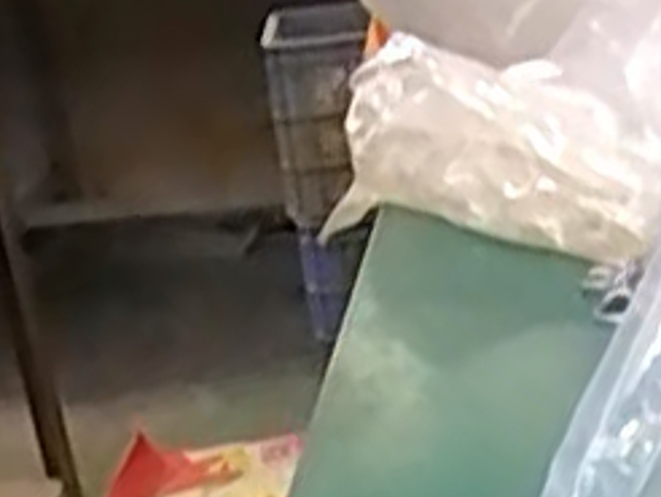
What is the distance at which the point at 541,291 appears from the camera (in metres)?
0.73

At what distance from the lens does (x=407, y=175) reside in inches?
33.69

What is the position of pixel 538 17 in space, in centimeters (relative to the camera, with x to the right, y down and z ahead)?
(13.1, -14.6, 98.8)

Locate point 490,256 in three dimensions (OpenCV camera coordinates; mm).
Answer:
(81, 4, 789)

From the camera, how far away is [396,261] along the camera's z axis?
33.04 inches

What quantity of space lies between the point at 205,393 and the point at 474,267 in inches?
78.14

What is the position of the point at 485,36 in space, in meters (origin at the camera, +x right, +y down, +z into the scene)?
(0.101, -0.139, 1.030)

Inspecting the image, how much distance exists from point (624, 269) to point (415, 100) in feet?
0.65

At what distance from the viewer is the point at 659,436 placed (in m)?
0.47

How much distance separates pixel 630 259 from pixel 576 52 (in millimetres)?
247

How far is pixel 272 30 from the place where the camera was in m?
2.67

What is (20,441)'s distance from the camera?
9.354ft

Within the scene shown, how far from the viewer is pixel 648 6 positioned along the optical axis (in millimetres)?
858

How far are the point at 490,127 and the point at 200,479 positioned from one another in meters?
1.58

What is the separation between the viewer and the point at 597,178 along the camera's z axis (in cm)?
76.3

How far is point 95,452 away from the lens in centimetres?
258.1
